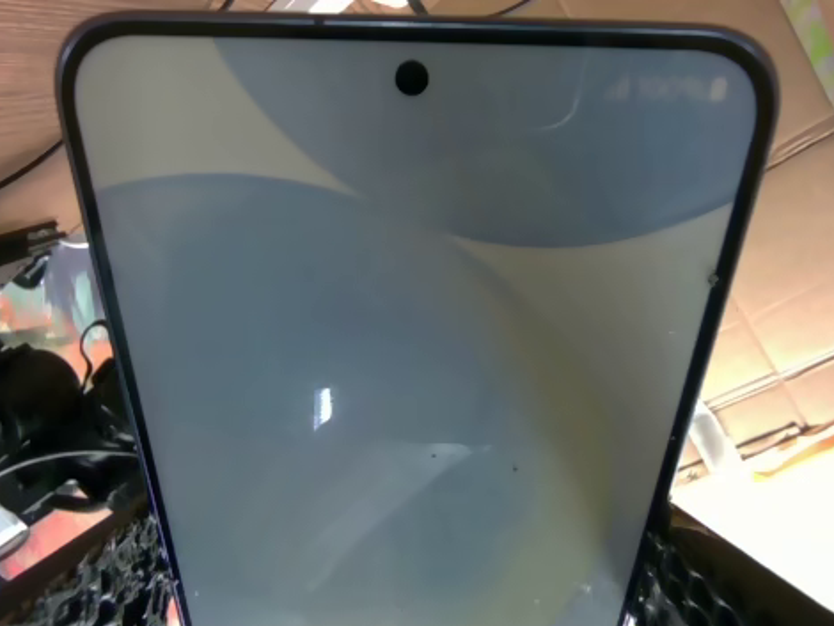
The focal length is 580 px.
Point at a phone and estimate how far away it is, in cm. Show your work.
Position in the image: (414, 391)
Edge pixels: (109, 325), (717, 325)
Apparent span = 717 − 109 = 608 px
Actual span ≈ 7.5 cm
Distance from the camera = focal length × actual span / apparent span = 580 × 7.5 / 608 = 7.2 cm
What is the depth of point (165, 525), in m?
0.087
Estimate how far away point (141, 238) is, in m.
0.068
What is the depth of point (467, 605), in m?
0.092
